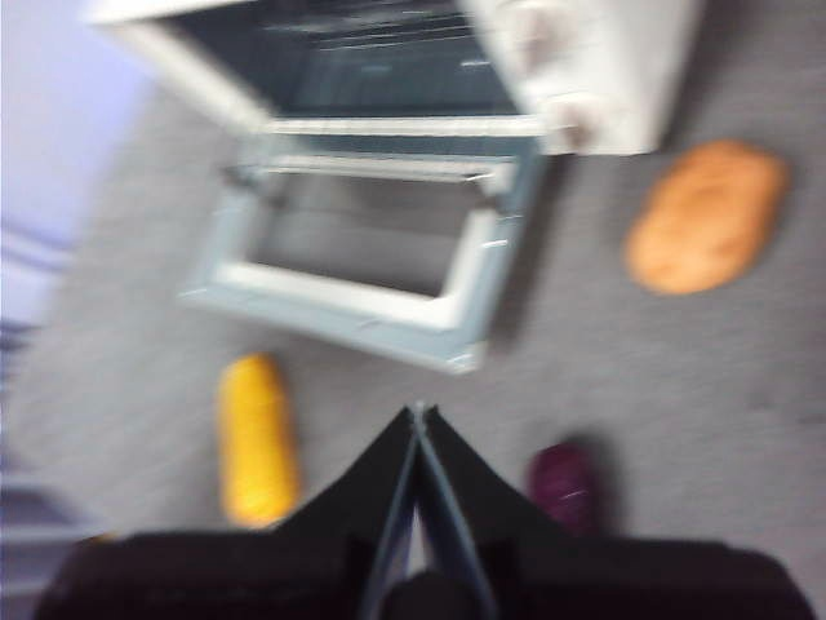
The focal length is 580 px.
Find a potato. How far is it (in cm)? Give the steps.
Pixel: (706, 215)
Edge pixels: (667, 293), (749, 144)
Span in pixels = √((749 − 667)² + (293 − 144)²) = 170 px
Actual span ≈ 9.2 cm
Depth = focal length × actual span ÷ span in pixels = 580 × 9.2 ÷ 170 = 31.4 cm
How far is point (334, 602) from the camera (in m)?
0.053
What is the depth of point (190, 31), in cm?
44.7
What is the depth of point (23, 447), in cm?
65.8
